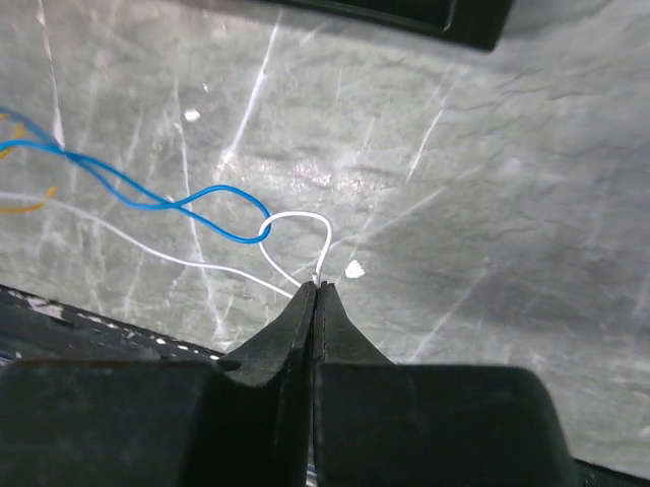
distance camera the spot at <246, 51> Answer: 170 millimeters
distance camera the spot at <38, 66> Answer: 206 millimeters
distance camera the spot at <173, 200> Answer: 209 millimeters
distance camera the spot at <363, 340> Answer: 90 millimeters
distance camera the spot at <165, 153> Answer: 200 millimeters
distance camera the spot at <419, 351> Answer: 194 millimeters
